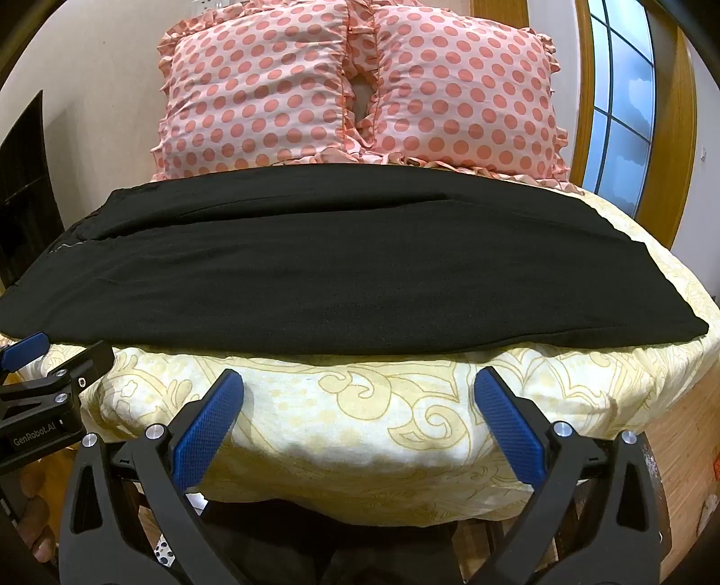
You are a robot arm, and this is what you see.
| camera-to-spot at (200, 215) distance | 253 millimeters |
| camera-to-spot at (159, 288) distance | 159 millimeters |
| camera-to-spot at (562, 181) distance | 423 millimeters |
